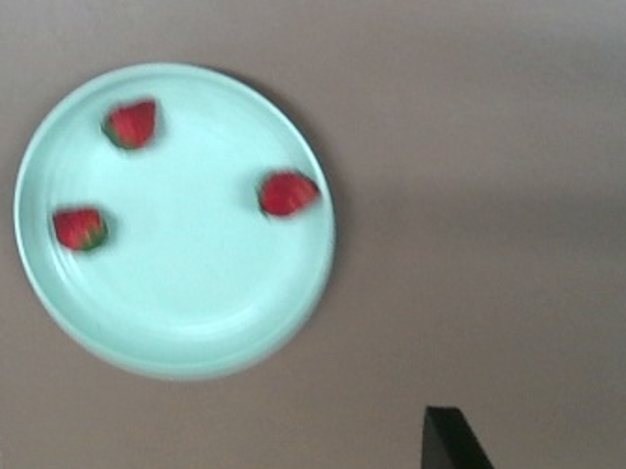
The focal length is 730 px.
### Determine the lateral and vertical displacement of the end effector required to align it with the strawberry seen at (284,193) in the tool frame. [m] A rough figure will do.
Right 0.03 m; up 0.03 m

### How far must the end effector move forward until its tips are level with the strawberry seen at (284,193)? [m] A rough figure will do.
0.27 m

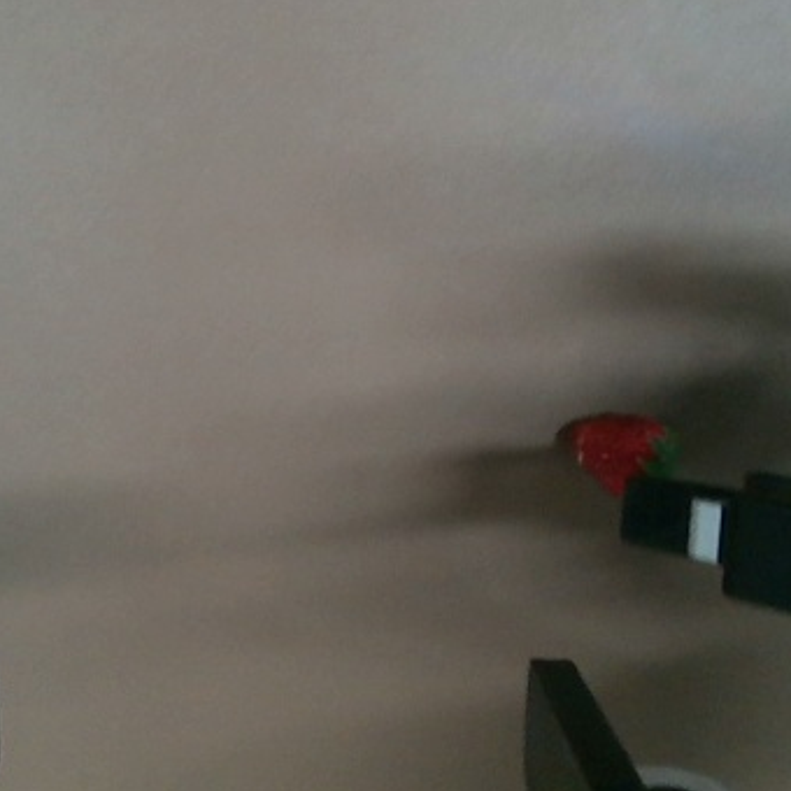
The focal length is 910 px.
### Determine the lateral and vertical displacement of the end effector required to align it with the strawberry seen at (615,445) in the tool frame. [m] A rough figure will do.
Right 0.11 m; up 0.02 m

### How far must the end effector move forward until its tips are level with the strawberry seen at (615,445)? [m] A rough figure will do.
0.14 m

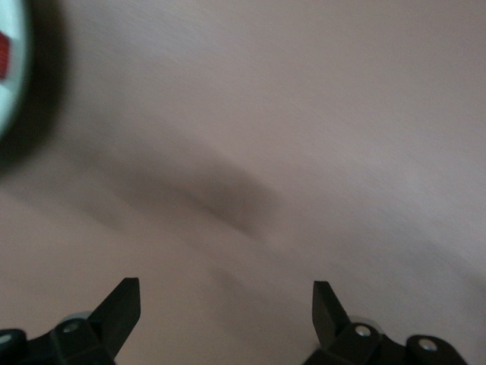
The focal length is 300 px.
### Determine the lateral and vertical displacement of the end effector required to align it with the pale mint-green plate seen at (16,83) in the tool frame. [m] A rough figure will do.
Left 0.12 m; up 0.12 m

